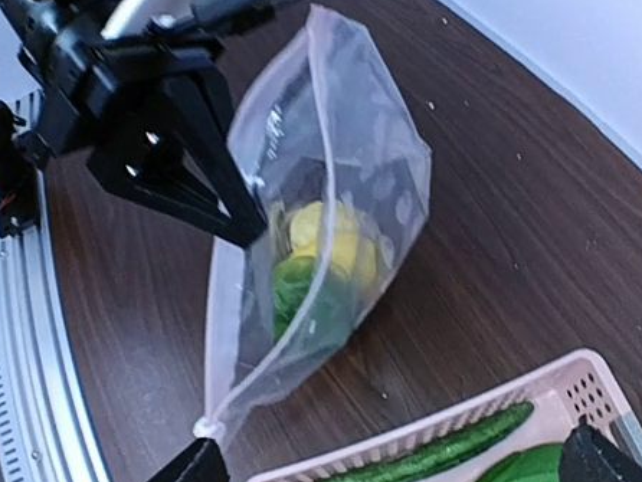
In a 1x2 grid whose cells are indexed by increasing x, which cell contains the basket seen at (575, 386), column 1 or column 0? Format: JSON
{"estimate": "column 1"}
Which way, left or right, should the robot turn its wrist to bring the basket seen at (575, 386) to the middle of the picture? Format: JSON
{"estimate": "right"}
